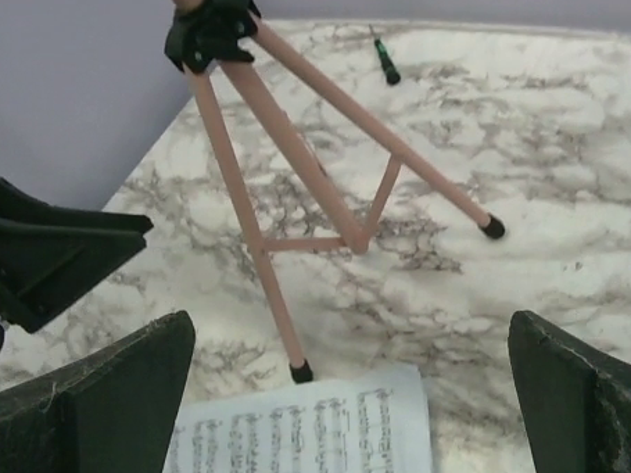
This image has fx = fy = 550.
does the spot at (541, 280) exceed 22 centimetres in distance from the camera Yes.
Would you say the spot at (395, 405) or the spot at (379, 103) is farther from the camera? The spot at (379, 103).
Give me the range from the camera to the spot at (456, 377). Answer in centimetres. A rough figure will do. Say it as you would aloud. Forty-six centimetres.
How far is the spot at (456, 377) away from the spot at (541, 280), in centimetres? A rough figure will do. Say it as you would aloud. Twelve centimetres.
Let me know the depth of the spot at (508, 303). Answer in centimetres. A rough figure will do. Say it as you would aloud. Forty-seven centimetres.
For this photo, is the spot at (512, 169) or the spot at (64, 402) closer to the camera? The spot at (64, 402).
Estimate, in the real 3D scene, the distance from the spot at (379, 103) to the spot at (512, 169). Answer in centimetres. A rough figure will do. Say it as you would aloud. Twenty-one centimetres.
